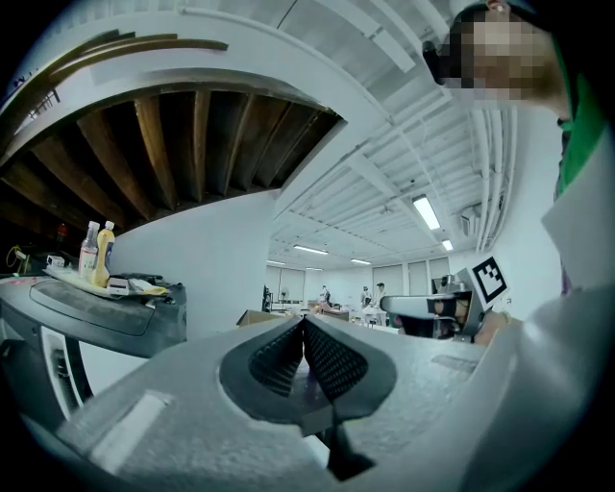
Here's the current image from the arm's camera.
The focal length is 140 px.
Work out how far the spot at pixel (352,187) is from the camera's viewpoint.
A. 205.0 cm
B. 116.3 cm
A

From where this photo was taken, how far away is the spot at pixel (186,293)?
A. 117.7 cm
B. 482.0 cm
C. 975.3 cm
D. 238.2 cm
A

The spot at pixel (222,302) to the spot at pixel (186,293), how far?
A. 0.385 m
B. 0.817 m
A

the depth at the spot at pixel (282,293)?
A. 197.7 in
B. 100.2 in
A

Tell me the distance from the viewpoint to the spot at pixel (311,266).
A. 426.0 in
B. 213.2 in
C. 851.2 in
B

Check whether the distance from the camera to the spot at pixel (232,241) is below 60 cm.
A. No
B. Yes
A

